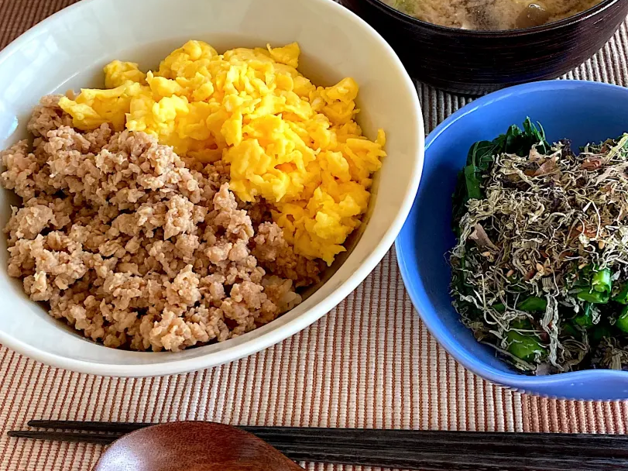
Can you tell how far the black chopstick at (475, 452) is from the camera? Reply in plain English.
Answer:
322 mm or so.
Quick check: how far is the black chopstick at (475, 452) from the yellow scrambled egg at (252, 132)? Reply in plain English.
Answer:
125 mm
